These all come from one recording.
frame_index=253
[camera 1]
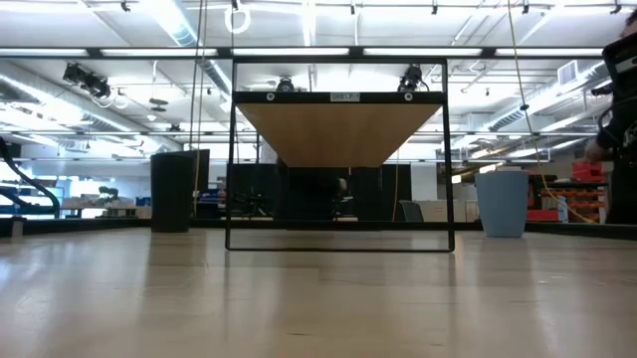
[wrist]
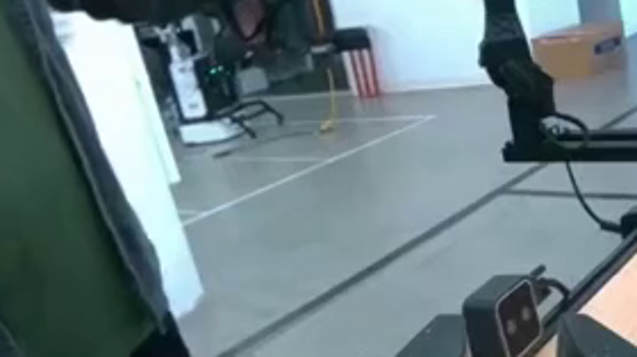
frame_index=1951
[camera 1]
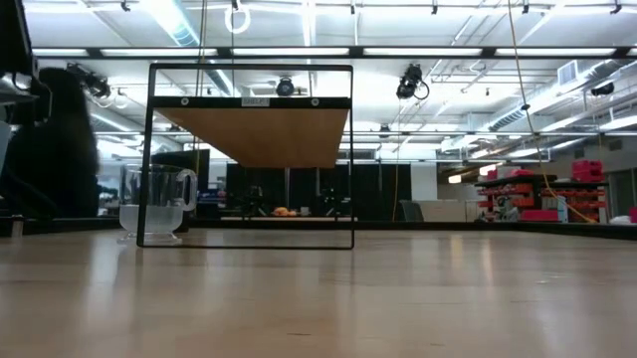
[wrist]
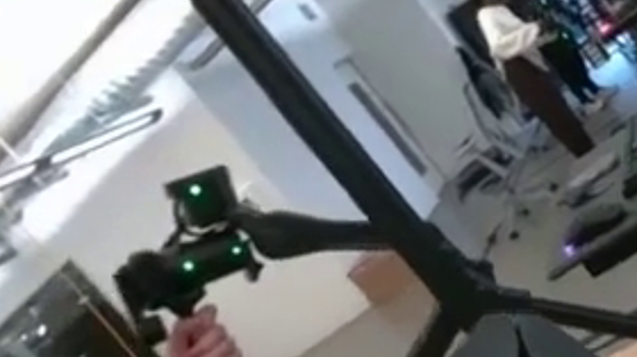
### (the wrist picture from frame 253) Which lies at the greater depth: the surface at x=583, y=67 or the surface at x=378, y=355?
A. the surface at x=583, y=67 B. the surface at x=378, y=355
A. the surface at x=583, y=67

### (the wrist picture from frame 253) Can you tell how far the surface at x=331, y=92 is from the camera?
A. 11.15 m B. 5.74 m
B. 5.74 m

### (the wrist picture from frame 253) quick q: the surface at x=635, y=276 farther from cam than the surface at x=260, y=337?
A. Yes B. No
B. No

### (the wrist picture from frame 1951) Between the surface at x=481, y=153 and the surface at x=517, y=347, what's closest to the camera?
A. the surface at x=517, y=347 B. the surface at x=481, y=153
A. the surface at x=517, y=347

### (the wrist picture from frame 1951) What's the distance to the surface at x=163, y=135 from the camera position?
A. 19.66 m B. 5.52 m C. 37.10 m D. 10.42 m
B. 5.52 m

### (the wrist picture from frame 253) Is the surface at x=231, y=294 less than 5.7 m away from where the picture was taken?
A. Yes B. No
A. Yes

